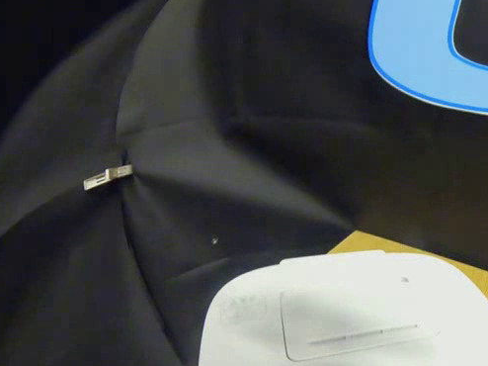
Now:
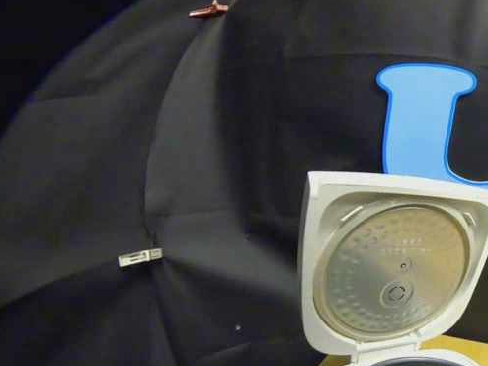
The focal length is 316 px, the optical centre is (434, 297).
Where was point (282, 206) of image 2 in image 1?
[258, 107]
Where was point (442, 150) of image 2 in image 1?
[445, 32]
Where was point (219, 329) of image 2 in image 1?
[195, 247]
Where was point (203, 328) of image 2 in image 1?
[177, 247]
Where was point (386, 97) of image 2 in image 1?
out of view
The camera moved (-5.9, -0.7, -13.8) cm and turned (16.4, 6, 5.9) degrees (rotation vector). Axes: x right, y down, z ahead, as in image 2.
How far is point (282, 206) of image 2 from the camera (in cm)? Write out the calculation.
In image 1: (258, 107)
Lens distortion: too large to triangulate
Depth by eye ≈ 56.3 cm
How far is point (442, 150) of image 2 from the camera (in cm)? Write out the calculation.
In image 1: (445, 32)
Lens distortion: too large to triangulate
Depth by eye ≈ 47.0 cm
